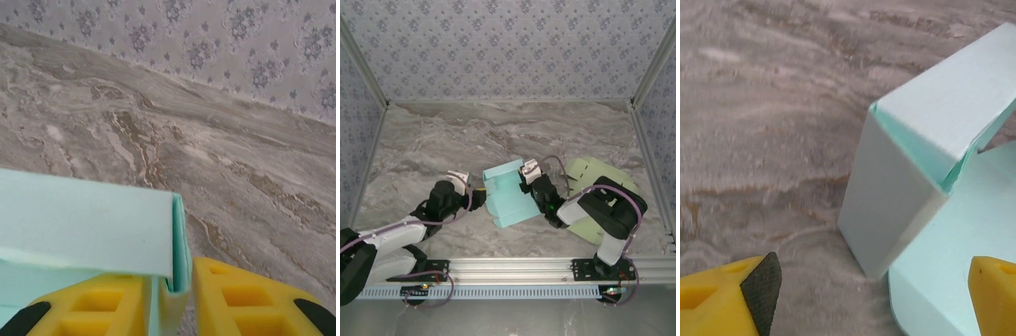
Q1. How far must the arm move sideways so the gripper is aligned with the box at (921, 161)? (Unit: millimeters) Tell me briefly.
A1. Roughly 18 mm right.

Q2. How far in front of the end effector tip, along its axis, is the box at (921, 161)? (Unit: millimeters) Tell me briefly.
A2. Estimated 22 mm.

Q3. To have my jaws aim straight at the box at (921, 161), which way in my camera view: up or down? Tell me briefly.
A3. Head up to aim at the box at (921, 161).

